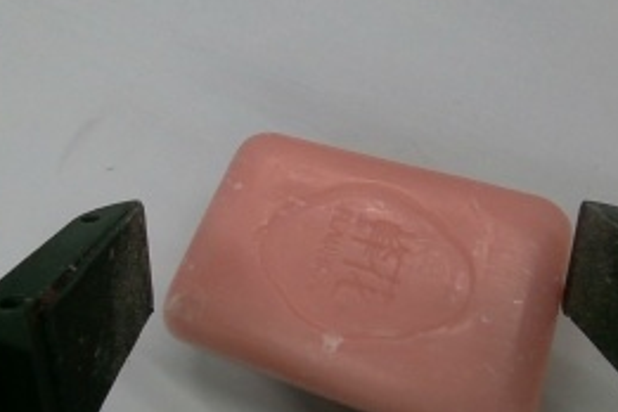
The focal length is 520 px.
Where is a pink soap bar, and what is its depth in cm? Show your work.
Pixel: (368, 280)
Edges: (208, 210), (548, 342)
Apparent span = sqrt((548 - 208)^2 + (342 - 210)^2) = 365 px
Physical span ≈ 7.7 cm
Depth = focal length * physical span / apparent span = 520 * 7.7 / 365 = 11.0 cm
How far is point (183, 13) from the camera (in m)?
0.189
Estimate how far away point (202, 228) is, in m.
0.117
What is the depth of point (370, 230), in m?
0.110
